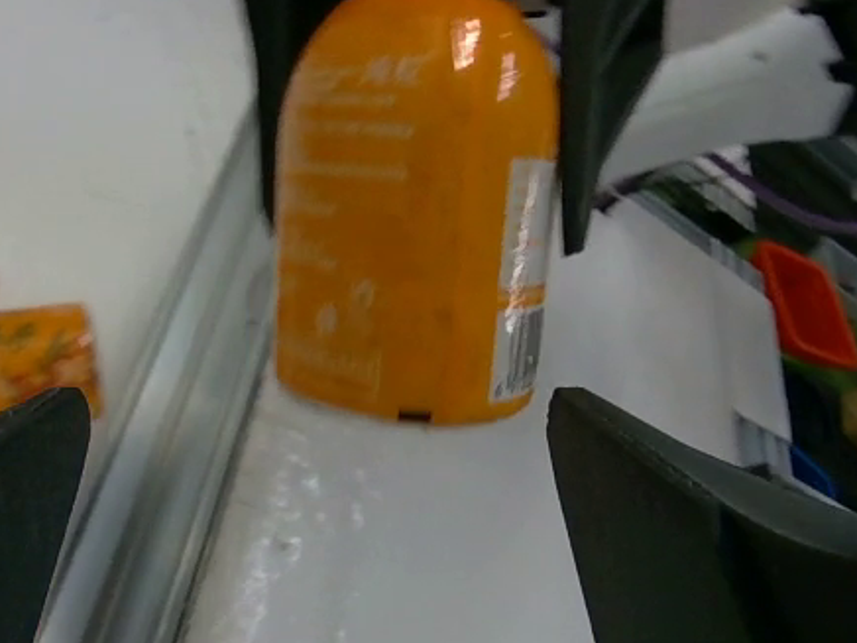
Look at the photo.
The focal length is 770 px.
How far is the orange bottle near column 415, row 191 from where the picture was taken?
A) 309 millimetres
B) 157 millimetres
B) 157 millimetres
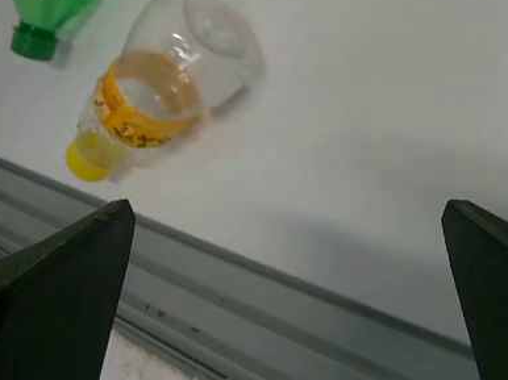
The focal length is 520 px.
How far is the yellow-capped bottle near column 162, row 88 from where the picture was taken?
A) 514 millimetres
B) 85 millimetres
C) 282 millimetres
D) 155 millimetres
C) 282 millimetres
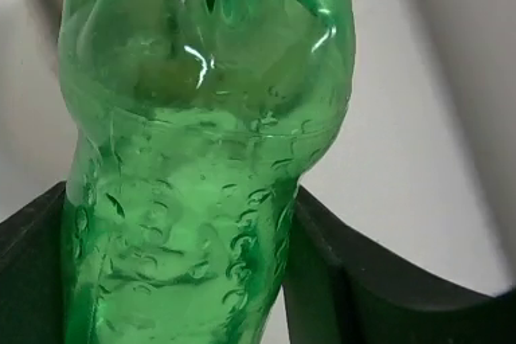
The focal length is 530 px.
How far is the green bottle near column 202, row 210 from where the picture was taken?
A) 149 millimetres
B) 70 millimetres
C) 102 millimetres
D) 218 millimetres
C) 102 millimetres
